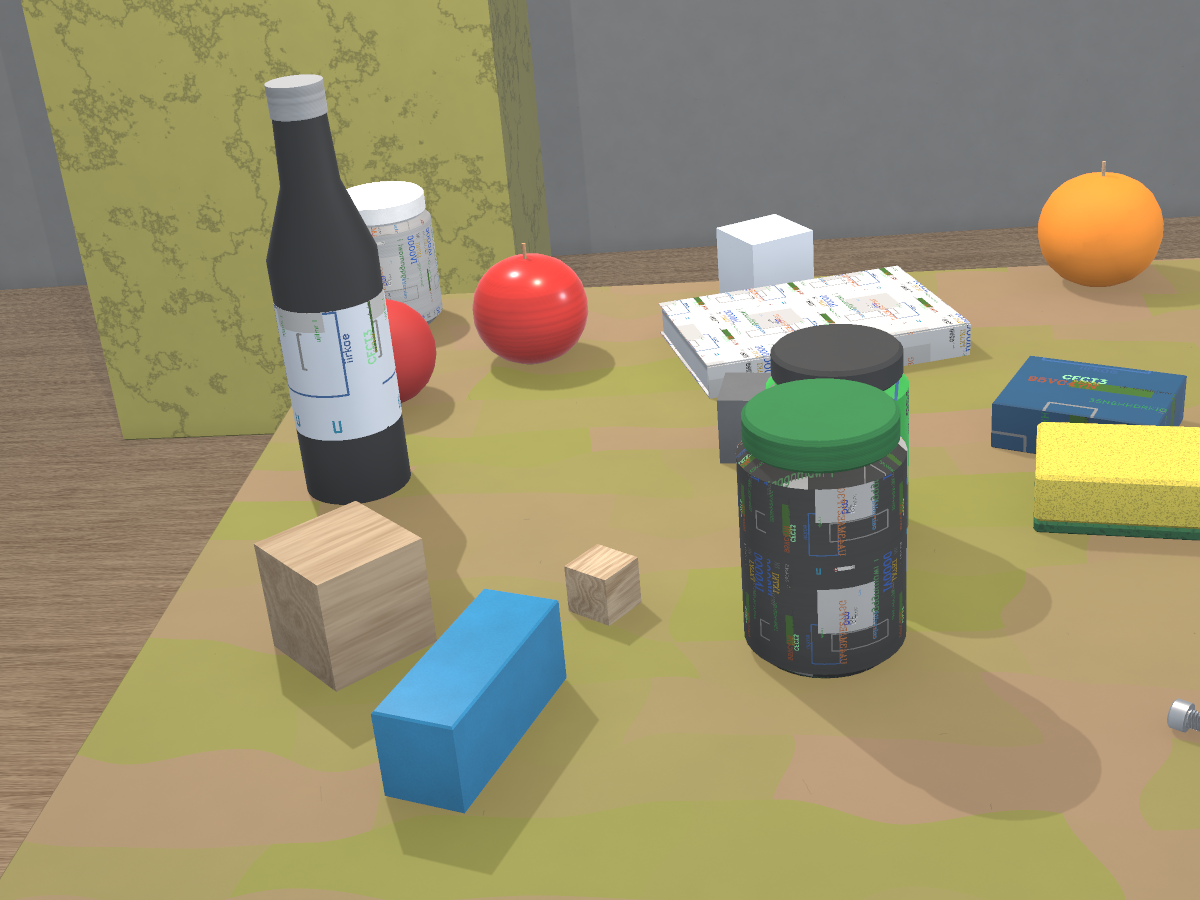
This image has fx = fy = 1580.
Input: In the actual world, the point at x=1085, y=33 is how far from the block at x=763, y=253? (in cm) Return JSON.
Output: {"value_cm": 292.4}
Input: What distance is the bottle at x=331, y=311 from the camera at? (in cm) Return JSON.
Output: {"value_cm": 83.4}
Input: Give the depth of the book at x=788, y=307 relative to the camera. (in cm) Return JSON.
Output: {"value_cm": 104.4}
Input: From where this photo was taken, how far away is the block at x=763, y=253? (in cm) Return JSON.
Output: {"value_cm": 108.6}
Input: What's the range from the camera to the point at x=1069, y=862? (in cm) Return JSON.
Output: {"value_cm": 57.7}
